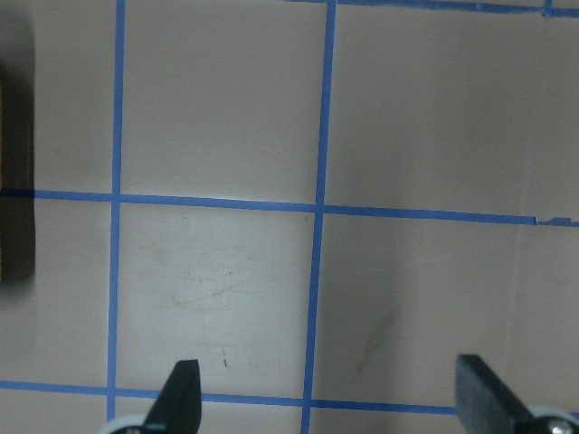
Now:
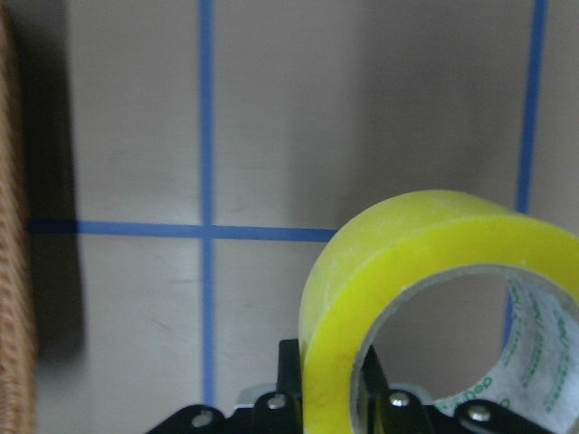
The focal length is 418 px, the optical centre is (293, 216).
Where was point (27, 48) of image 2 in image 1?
[10, 81]
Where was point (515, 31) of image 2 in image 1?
[315, 70]
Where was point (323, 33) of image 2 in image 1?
[193, 71]
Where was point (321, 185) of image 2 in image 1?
[194, 168]
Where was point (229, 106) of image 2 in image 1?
[135, 117]
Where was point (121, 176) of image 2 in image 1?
[66, 161]
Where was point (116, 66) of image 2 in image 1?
[64, 92]
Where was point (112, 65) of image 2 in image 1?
[62, 91]
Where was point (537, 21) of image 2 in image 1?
[329, 63]
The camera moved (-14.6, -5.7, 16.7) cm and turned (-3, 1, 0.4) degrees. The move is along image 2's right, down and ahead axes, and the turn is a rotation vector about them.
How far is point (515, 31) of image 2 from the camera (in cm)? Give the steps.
In image 1: (315, 70)
Lens distortion: small
Without the rotation = (315, 70) rotated by (3, -1, -0.4) degrees = (307, 45)
Shift in x = 307 - 515 = -208 px
Pixels from centre = 307 - 293 = 14 px
Depth = (focal length * move right - pixels from centre * move ahead) / shift = (418 * (-14.6) - 14 * 16.7) / (-208) = (-6102.8 - 233.8) / (-208) = -6336.6 / (-208) = 30.5 cm
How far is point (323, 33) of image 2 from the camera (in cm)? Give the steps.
In image 1: (193, 71)
Lens distortion: small
Without the rotation = (193, 71) rotated by (3, -1, -0.4) degrees = (182, 46)
Shift in x = 182 - 323 = -141 px
Pixels from centre = 182 - 293 = -111 px
Depth = (focal length * move right - pixels from centre * move ahead) / shift = (418 * (-14.6) - (-111) * 16.7) / (-141) = (-6102.8 - (-1853.7)) / (-141) = -4249.1 / (-141) = 30.1 cm
